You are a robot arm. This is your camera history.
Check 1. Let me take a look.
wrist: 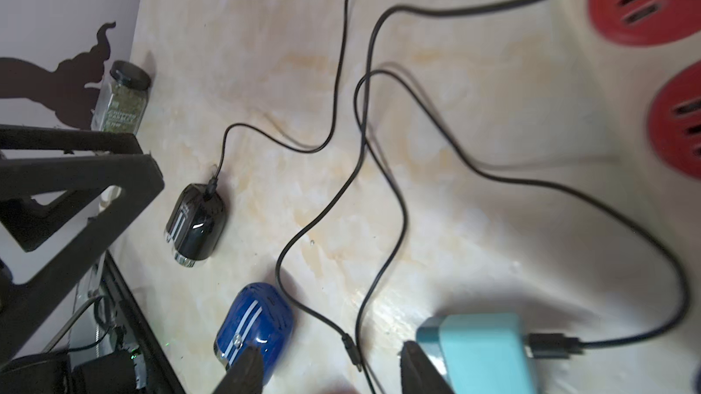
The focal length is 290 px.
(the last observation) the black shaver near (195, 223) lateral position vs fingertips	Left 125 millimetres
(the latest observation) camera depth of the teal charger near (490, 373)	125 millimetres
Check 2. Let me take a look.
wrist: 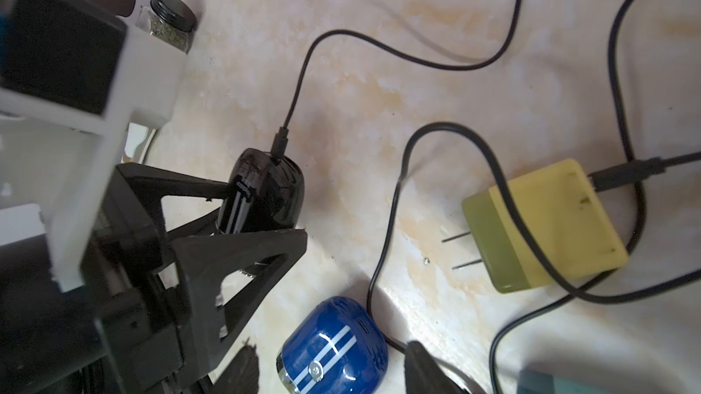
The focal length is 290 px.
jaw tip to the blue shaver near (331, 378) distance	85 millimetres
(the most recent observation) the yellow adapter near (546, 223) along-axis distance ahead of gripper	36 millimetres
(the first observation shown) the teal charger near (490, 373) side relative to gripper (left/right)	Right
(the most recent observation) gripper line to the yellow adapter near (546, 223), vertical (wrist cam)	Up 27 millimetres
